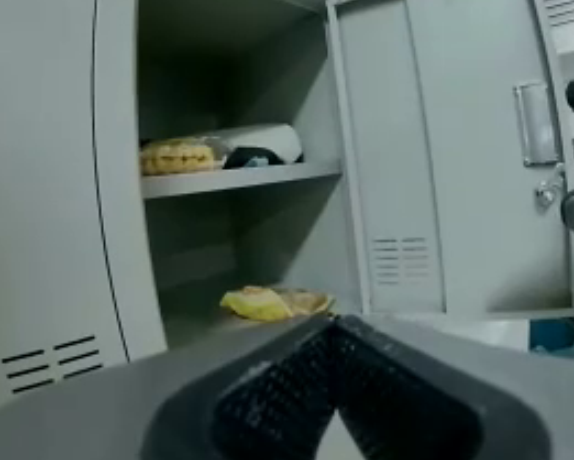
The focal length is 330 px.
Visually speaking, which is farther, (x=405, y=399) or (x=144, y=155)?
(x=144, y=155)

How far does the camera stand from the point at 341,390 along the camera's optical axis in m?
0.110

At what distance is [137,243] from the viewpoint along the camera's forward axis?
242mm

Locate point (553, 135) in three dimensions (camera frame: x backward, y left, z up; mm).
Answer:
(-274, -280, 88)

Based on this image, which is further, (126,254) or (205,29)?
(205,29)

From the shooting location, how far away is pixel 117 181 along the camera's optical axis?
22.9 centimetres

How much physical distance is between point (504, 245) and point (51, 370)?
42.1 cm

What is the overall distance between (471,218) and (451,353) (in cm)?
30.4

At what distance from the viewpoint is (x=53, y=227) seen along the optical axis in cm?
20.3

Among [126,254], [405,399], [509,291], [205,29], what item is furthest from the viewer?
[205,29]

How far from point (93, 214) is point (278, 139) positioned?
310 millimetres

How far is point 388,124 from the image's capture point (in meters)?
0.364

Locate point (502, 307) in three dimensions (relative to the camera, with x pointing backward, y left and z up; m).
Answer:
(-0.341, -0.242, -0.099)

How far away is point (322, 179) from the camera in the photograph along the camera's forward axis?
0.493 meters

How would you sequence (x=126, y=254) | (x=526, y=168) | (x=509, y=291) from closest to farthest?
(x=126, y=254) < (x=526, y=168) < (x=509, y=291)

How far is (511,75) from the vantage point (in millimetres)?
282

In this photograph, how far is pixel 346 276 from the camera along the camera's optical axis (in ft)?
1.639

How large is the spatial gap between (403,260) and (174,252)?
45.1 cm

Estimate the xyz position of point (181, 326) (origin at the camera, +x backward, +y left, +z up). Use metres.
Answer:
(-0.491, 0.154, -0.144)

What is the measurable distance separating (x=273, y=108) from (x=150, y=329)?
16.32 inches

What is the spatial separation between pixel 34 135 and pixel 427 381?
247 millimetres

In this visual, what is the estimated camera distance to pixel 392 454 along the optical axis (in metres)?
0.088

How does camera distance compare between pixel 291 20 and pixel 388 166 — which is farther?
pixel 291 20
